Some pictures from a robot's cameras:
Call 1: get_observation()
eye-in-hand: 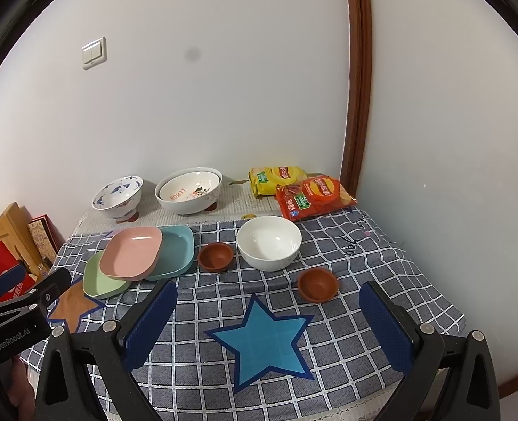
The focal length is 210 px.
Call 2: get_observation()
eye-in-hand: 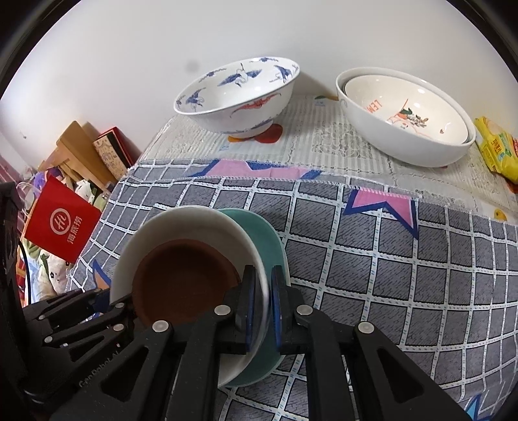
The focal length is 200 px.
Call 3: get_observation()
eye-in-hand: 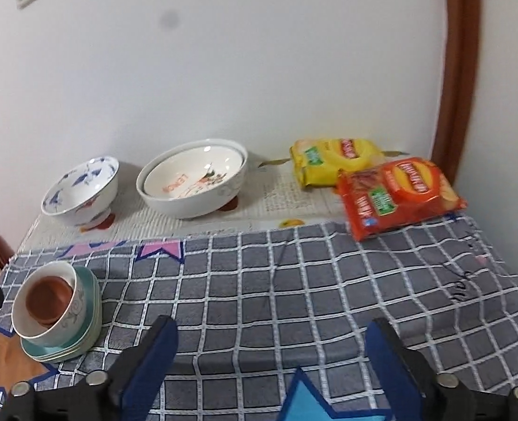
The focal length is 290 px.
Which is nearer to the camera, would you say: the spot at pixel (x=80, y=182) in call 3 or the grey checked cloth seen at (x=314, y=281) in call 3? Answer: the grey checked cloth seen at (x=314, y=281) in call 3
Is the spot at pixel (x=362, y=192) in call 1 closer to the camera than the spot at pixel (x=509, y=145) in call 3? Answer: nope
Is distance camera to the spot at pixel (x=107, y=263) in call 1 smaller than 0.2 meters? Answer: nope
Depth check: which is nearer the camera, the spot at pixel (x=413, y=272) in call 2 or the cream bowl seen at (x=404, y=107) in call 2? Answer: the spot at pixel (x=413, y=272) in call 2
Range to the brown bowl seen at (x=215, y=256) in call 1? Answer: about 0.422 meters
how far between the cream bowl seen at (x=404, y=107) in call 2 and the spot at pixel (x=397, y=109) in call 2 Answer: about 0.015 meters
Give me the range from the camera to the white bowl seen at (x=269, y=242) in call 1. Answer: about 0.435 meters
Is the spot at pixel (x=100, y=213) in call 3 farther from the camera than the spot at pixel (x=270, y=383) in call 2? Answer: yep
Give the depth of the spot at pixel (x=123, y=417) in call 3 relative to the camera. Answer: about 0.058 meters
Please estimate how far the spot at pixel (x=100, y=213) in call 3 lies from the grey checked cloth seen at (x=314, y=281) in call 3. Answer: about 0.394 meters
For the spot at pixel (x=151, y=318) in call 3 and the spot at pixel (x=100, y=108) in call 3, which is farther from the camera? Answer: the spot at pixel (x=100, y=108) in call 3
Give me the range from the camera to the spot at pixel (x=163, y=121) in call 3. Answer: about 0.531 meters
